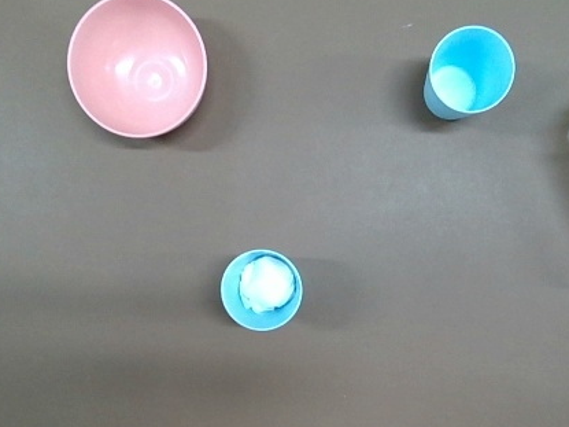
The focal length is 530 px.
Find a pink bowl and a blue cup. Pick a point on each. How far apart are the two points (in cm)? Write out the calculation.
Pink bowl: at (136, 52), depth: about 53.5 cm
Blue cup: at (470, 73), depth: about 54.0 cm
Offset in the image plane: about 34.1 cm
Depth offset = 54.0 - 53.5 = 0.5 cm
Distance = sqrt(offset in the image plane^2 + depth offset^2) = sqrt(34.1^2 + 0.5^2) = 34.1 cm
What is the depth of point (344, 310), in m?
0.581
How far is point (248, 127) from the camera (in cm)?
56.0
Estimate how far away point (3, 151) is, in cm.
56.7
